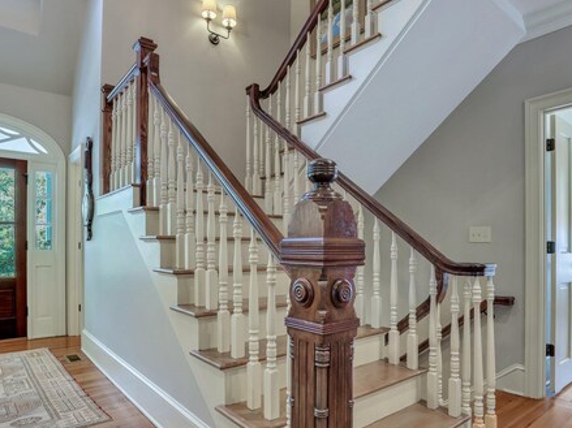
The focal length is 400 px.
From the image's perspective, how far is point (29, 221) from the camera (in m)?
4.30

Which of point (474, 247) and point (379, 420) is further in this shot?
point (474, 247)

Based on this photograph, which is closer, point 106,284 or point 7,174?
point 106,284

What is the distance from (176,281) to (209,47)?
2819mm

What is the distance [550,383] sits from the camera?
104 inches

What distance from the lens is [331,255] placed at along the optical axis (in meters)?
0.91

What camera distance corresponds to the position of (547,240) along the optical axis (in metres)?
2.66

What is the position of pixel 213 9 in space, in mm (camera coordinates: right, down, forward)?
(-688, -1937, 3947)

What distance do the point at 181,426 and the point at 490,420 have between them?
1.54m

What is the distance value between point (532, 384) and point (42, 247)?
4.69m

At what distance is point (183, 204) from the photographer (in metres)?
2.26

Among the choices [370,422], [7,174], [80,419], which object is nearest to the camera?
[370,422]

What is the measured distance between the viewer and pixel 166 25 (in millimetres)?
3790

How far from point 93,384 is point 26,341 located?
177 centimetres

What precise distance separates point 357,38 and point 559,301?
89.3 inches

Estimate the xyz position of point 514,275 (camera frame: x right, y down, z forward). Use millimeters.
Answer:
(1598, 431, 2741)

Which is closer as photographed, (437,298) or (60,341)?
(437,298)

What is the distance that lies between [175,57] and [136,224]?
6.47 ft

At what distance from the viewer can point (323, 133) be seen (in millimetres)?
2811

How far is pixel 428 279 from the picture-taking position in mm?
3247

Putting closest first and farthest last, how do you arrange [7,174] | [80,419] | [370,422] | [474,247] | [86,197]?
[370,422]
[80,419]
[474,247]
[86,197]
[7,174]

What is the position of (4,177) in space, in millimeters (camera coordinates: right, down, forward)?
(-2918, -370, 4253)

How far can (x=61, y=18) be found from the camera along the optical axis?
3.98m
